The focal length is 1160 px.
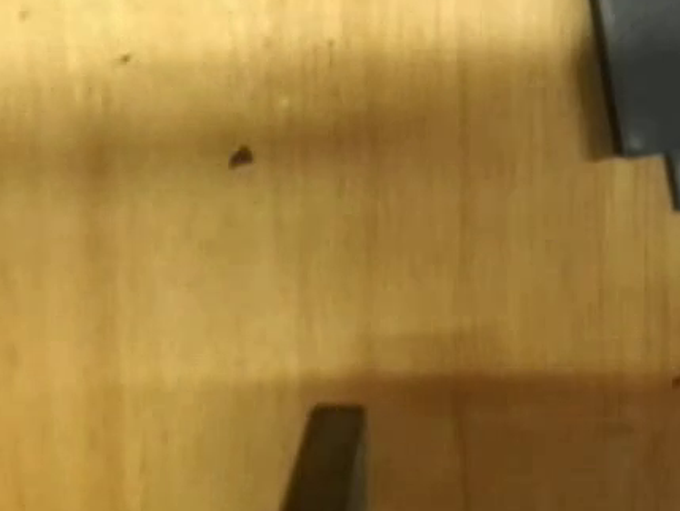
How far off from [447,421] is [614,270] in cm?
4.4

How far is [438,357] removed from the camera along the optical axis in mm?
226

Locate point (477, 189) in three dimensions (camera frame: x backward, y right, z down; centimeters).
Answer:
(-22.3, 2.7, -1.3)

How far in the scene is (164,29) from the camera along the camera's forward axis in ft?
0.736

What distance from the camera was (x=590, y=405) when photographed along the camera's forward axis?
225 mm

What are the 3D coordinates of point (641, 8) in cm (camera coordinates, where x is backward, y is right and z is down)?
(-20.6, 5.4, -4.4)

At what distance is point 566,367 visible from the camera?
8.83 inches

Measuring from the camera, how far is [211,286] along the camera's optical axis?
22.9 cm

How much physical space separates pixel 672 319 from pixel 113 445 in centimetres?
11.3

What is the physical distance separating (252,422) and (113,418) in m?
0.027

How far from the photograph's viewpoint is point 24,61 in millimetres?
227

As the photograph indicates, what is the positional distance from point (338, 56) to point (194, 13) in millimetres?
28

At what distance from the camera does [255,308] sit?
229mm

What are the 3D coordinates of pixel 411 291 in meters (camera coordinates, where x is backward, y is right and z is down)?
(-0.226, 0.014, 0.007)

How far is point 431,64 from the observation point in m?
0.221

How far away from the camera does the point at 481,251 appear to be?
224 mm

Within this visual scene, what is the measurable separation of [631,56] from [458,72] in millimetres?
33
